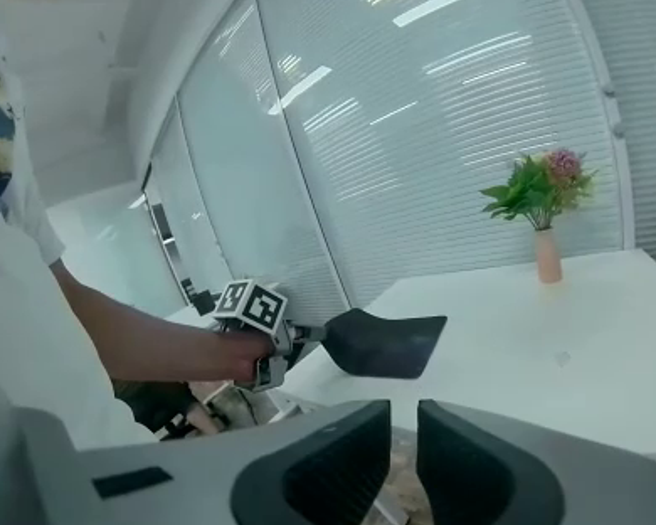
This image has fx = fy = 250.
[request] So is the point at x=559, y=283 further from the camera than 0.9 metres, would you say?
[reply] No.
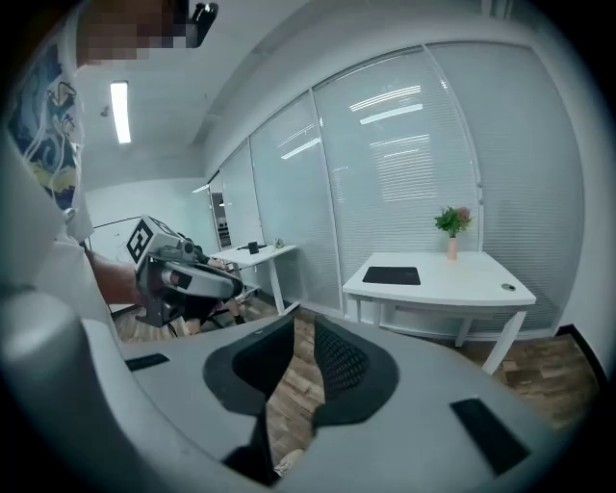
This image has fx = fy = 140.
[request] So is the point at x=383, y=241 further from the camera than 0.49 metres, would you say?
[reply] Yes.
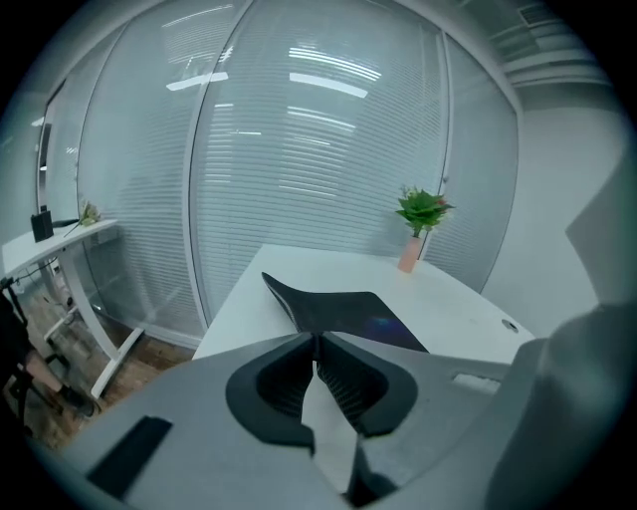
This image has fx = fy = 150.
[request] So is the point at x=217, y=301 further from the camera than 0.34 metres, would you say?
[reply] Yes.
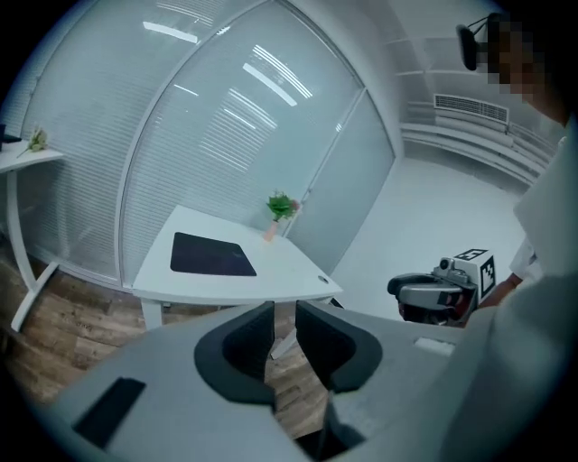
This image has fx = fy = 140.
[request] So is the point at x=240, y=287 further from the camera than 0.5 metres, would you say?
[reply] No.
